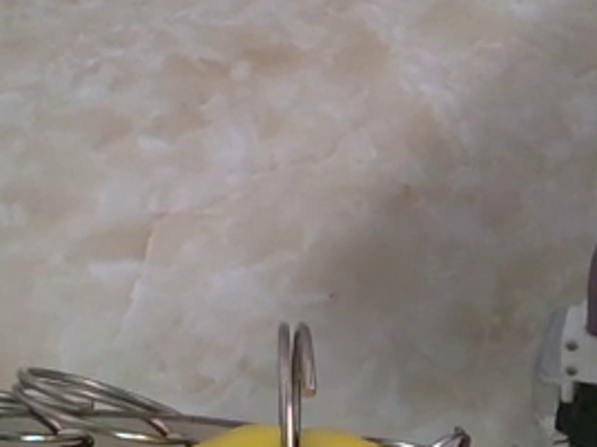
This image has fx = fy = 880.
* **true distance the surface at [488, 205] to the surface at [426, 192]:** 33 millimeters.
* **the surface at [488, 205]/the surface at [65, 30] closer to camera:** The surface at [488, 205].
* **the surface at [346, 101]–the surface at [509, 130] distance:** 95 millimeters.
